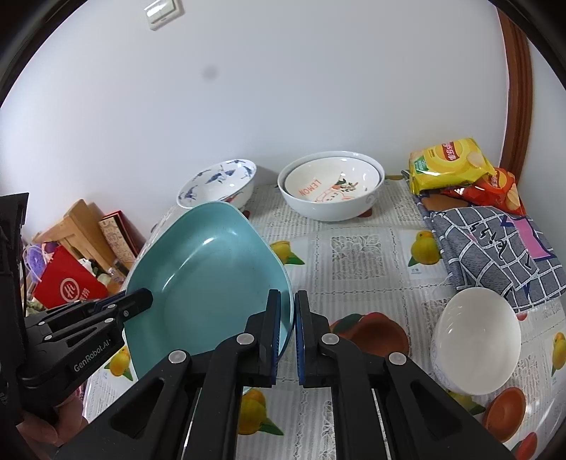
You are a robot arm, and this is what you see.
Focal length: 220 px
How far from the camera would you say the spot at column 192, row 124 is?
It's roughly 0.432 metres from the lens.

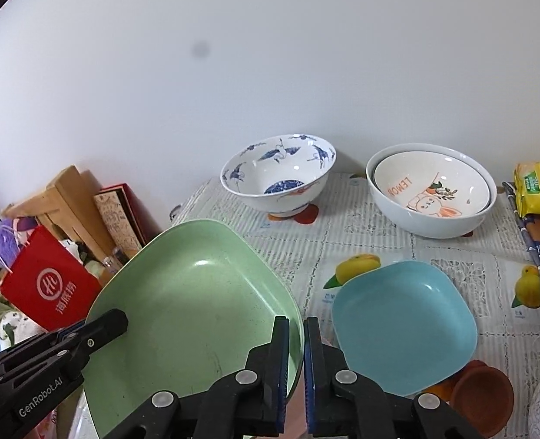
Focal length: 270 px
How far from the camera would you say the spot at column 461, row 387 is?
It's roughly 0.157 metres from the lens.

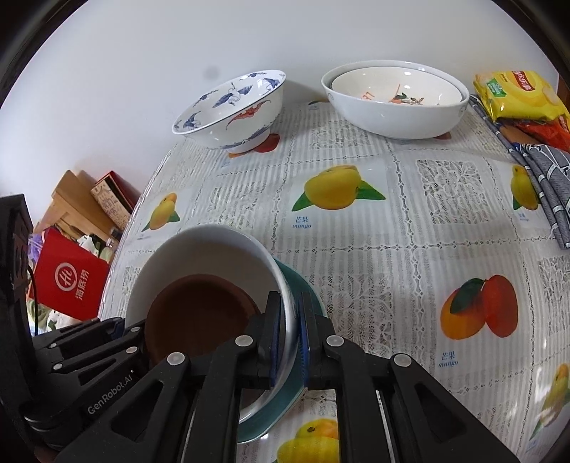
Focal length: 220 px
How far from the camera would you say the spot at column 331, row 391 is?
It's roughly 0.127 metres from the lens.

